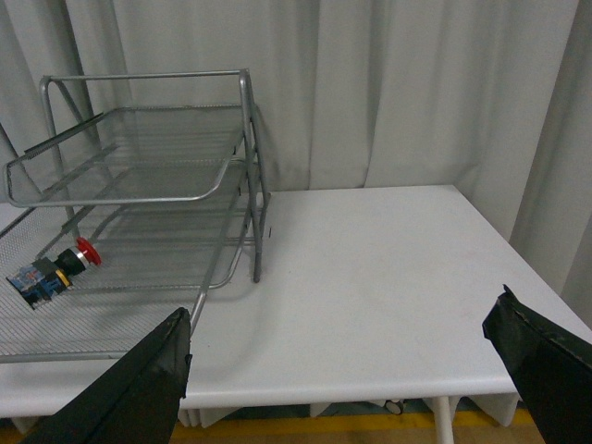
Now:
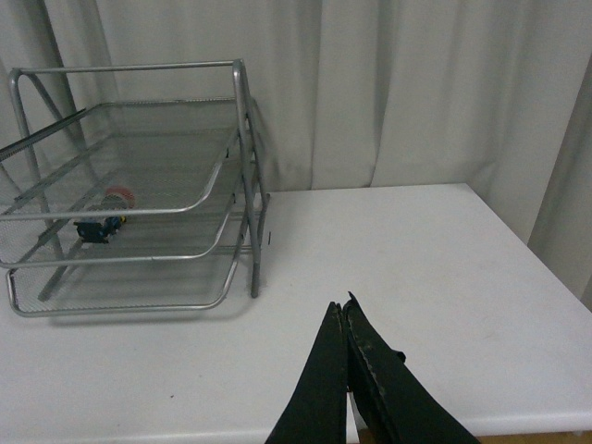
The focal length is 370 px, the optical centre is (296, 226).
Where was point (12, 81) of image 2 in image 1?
[43, 87]
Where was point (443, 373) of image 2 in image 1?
[424, 344]
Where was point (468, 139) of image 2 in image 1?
[454, 143]
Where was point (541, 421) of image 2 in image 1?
[506, 382]
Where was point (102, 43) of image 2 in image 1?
[119, 53]
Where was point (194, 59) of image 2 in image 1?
[203, 68]
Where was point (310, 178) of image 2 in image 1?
[308, 179]
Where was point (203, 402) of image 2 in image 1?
[211, 368]
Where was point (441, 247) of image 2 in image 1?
[427, 240]
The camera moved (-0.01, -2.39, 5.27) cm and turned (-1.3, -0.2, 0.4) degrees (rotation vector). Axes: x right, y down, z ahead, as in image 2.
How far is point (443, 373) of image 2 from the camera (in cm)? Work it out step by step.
In image 1: (424, 344)
Lens distortion: small
With the camera's turn undone = (424, 344) rotated by (1.3, 0.2, -0.4) degrees = (425, 334)
Parallax in y = 334 − 373 = -39 px
Pixels from centre = 334 − 226 = 108 px
Depth = (focal length × move down − pixels from centre × move ahead) / parallax = (370 × (-2.39) − 108 × 5.27) / (-39) = (-884.3 − 569.16) / (-39) = -1453.46 / (-39) = 37.3 cm
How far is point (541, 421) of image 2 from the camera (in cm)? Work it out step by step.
In image 1: (506, 382)
Lens distortion: small
With the camera's turn undone = (506, 382) rotated by (1.3, 0.2, -0.4) degrees = (507, 371)
Parallax in y = 371 − 421 = -50 px
Pixels from centre = 371 − 226 = 145 px
Depth = (focal length × move down − pixels from centre × move ahead) / parallax = (370 × (-2.39) − 145 × 5.27) / (-50) = (-884.3 − 764.15) / (-50) = -1648.45 / (-50) = 33.0 cm
